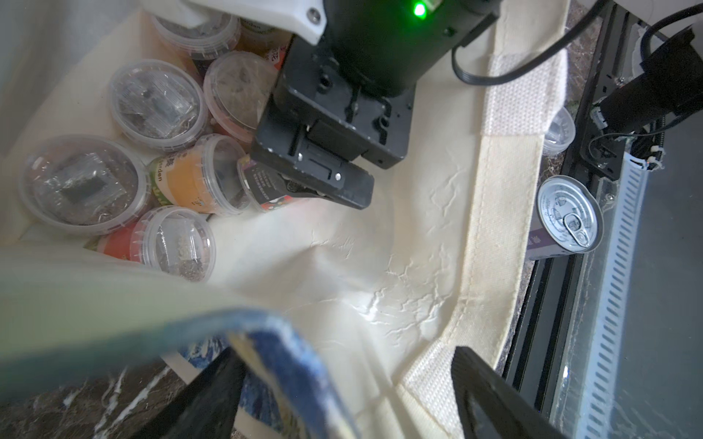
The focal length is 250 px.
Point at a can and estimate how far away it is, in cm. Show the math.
Pixel: (567, 215)
Edges: (562, 255), (572, 178)
Size in pixels = sqrt((572 - 562)^2 + (255 - 178)^2) = 78 px
True size: about 7.9 cm
Depth = focal length * true size / size in pixels = 250 * 7.9 / 78 = 25.3 cm
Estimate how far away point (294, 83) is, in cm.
9.7
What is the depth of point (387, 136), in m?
0.12
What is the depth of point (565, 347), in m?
0.29
